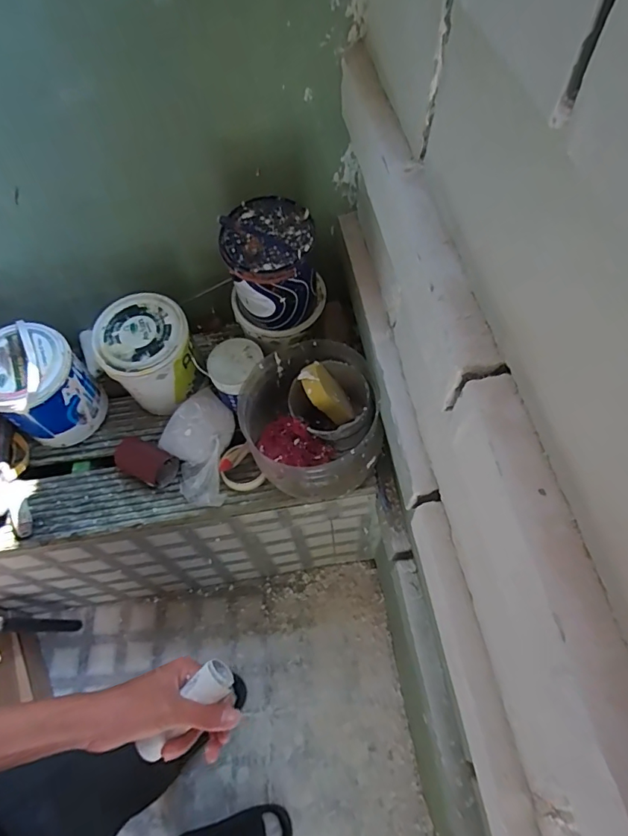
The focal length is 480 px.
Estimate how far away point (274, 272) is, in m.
0.77
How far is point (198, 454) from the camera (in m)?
0.90
